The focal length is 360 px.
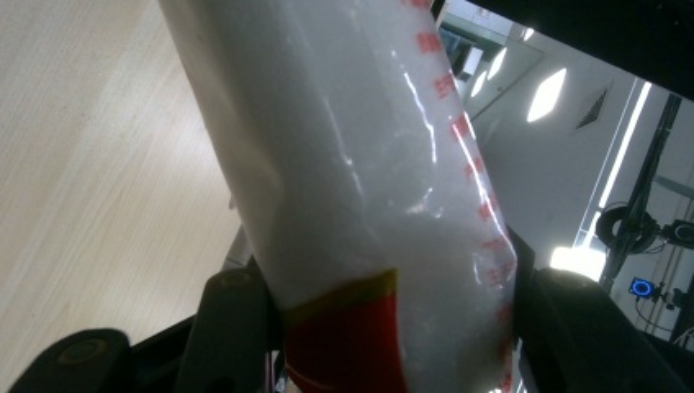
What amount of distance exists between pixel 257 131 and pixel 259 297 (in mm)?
32

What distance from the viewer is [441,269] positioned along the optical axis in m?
0.07

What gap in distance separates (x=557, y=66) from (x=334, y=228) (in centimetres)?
380.2

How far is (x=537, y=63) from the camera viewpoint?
10.949 ft

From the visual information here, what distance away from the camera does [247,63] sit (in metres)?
0.06

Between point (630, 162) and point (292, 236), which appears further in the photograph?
point (630, 162)

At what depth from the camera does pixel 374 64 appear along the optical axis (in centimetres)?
6.2

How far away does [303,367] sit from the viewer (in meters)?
0.07

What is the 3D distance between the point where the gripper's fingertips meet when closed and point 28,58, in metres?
0.20

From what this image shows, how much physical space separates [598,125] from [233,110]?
333.0 centimetres

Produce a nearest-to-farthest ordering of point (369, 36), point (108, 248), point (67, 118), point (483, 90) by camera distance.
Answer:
1. point (369, 36)
2. point (67, 118)
3. point (108, 248)
4. point (483, 90)

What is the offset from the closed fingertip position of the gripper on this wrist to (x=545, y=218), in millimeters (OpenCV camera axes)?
(1602, 172, 2746)

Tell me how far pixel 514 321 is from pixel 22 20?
23.9 centimetres

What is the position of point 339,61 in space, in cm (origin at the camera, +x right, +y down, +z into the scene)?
(-0.1, -2.3, 6.0)

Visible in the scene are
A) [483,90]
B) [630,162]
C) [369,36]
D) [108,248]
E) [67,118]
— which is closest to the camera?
[369,36]

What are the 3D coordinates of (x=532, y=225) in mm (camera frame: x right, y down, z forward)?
(1546, 238, 2937)

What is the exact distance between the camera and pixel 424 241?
68mm

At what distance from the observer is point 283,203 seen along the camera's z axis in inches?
2.55

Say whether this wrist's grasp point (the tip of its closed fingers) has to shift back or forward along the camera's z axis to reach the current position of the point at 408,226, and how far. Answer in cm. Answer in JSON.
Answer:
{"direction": "back", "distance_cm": 4.5}

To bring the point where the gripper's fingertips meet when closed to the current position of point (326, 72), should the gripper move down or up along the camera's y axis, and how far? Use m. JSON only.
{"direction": "up", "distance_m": 0.027}

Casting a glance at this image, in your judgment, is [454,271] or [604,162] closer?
[454,271]

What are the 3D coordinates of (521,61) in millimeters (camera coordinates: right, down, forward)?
(1728, -1333, 3491)

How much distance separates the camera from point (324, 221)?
6.4cm

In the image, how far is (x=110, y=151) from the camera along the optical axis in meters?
0.24

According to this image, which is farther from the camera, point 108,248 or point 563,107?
point 563,107

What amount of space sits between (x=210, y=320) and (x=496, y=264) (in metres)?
0.06
